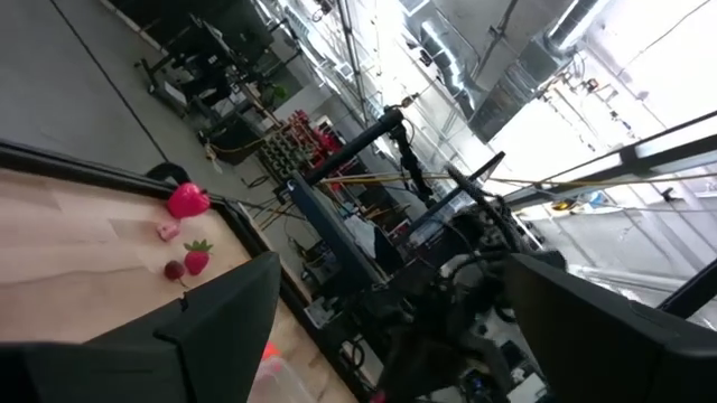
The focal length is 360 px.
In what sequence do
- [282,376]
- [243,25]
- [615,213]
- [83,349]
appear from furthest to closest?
[243,25] → [615,213] → [282,376] → [83,349]

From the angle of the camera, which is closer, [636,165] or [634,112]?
[636,165]

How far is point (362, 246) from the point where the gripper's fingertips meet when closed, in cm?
117.8

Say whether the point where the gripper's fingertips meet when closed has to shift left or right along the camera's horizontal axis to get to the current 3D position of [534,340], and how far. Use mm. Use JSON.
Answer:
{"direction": "right", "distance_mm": 34}

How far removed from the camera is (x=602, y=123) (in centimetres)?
298.2

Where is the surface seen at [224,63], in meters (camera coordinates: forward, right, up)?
(3.954, -1.501, 1.557)

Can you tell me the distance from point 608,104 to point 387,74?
2.67m

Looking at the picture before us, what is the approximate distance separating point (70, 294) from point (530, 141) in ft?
13.40

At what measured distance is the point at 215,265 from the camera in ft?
2.07

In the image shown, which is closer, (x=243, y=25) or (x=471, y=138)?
(x=243, y=25)

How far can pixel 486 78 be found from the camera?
3.79m

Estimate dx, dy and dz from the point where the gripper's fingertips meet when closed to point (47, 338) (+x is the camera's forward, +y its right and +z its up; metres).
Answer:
(0.185, -0.268, -0.091)

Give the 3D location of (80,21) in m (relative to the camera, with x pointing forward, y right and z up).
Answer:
(3.069, -2.408, 1.569)

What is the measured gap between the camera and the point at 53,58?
232.2 cm

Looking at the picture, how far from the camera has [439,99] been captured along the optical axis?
15.617 feet

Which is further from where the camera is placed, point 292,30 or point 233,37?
point 292,30

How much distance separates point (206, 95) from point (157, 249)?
4.01 m

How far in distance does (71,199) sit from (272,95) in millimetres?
4138

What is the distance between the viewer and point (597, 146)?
3.13 m

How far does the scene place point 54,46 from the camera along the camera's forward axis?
2.44 meters

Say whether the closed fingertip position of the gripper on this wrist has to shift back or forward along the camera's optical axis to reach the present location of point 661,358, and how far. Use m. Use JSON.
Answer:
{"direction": "back", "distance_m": 0.052}

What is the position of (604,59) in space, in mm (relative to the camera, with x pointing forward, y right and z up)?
(2676, 1812, 1084)

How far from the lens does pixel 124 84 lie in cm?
294.3

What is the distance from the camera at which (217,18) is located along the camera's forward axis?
12.874ft

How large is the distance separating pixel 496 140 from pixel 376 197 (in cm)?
180.1

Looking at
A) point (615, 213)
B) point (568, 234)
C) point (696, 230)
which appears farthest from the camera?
point (568, 234)

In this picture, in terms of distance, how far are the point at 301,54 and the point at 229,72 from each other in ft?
3.38
